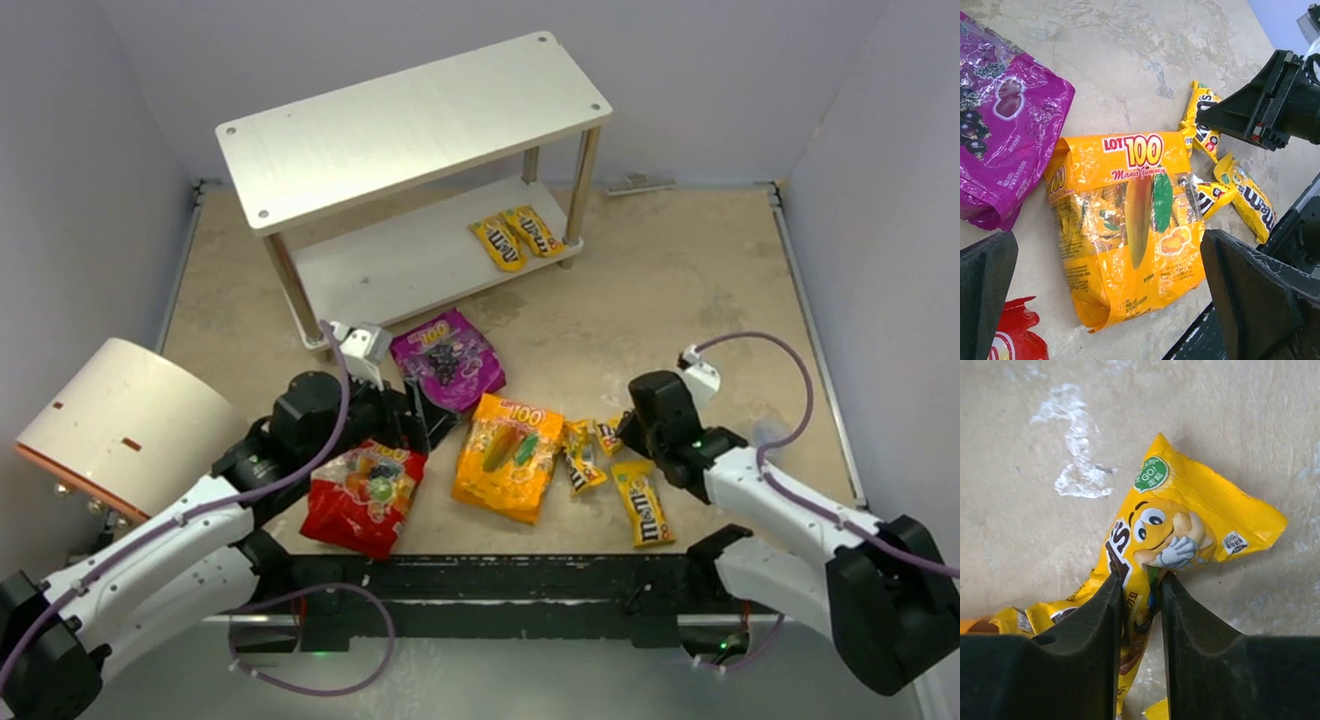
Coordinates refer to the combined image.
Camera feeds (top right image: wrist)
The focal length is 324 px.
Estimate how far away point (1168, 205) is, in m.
0.307
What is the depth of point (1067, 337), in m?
0.276
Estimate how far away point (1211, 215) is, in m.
0.380
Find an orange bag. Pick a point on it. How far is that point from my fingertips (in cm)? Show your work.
Where the fingertips would meet: pixel (1109, 237), depth: about 14.8 cm
Orange bag: pixel (1126, 217), depth: about 26.8 cm
Forward = object depth - fingertip depth = 26.8 - 14.8 = 12.0 cm
Right of the fingertips: about 0.8 cm
Down from the fingertips: about 0.4 cm
Distance = sqrt(forward^2 + right^2 + down^2) = sqrt(12.0^2 + 0.8^2 + 0.4^2) = 12.0 cm
